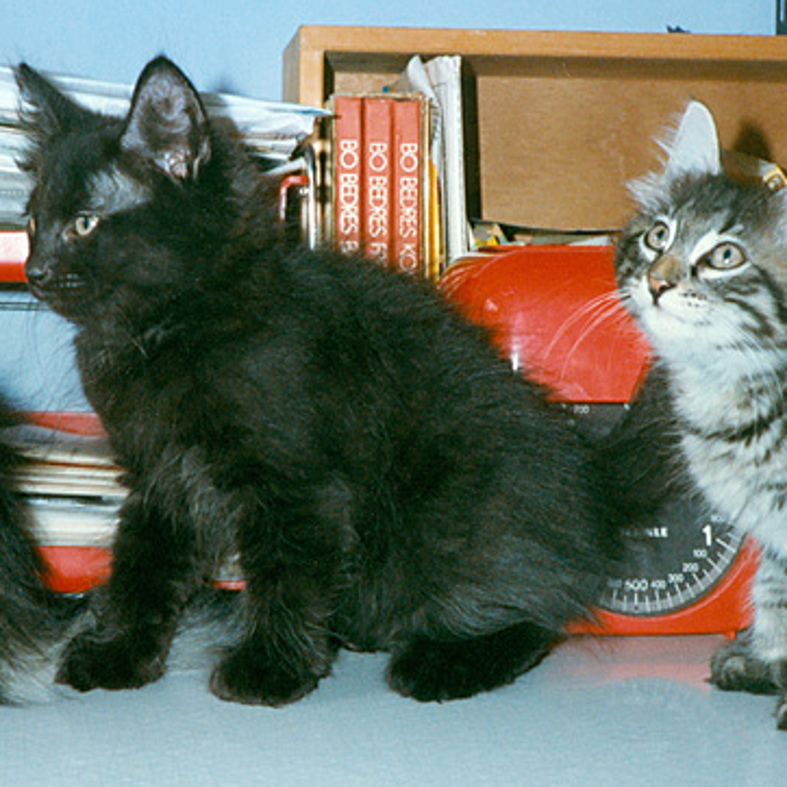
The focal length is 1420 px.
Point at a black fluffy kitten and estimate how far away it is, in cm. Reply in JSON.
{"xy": [294, 425], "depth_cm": 60.9}
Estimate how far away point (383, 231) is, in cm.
79.5
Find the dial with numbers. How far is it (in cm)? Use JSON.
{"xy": [672, 561], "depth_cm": 68.4}
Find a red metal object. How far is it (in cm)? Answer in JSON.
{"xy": [585, 368], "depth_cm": 68.0}
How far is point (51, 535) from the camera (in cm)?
70.7
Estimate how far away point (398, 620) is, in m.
0.661
